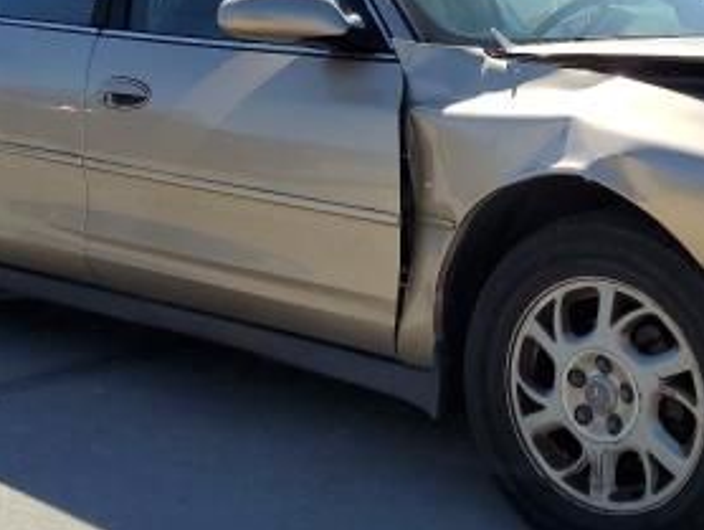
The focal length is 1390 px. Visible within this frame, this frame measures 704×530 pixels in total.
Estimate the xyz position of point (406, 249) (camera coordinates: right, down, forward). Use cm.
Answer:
(14, -4, 349)

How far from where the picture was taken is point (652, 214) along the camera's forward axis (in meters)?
2.93

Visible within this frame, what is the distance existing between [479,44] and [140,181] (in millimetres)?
1165

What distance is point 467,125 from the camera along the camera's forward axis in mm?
3331

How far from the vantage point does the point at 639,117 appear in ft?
9.99

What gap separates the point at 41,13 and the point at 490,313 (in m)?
2.13

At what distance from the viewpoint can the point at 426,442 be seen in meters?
4.10

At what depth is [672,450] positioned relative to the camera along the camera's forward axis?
10.0 ft

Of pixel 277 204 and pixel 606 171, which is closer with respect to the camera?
pixel 606 171

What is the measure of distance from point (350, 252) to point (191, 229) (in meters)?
0.63

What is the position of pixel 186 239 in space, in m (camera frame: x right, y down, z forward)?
(-0.47, -0.08, 4.07)

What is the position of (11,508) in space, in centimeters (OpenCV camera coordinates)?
(-85, 61, 366)

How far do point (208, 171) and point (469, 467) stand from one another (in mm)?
1101

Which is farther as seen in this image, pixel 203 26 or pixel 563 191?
pixel 203 26

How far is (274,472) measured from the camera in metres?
3.88

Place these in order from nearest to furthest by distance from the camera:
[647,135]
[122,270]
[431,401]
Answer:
[647,135], [431,401], [122,270]

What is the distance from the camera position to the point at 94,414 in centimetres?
439

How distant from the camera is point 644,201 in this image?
115 inches

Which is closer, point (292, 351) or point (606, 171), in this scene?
point (606, 171)

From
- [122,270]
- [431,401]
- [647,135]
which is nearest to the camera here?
[647,135]

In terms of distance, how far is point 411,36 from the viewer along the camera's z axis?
11.6 ft

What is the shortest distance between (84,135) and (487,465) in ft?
5.40

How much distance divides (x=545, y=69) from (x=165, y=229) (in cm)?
133
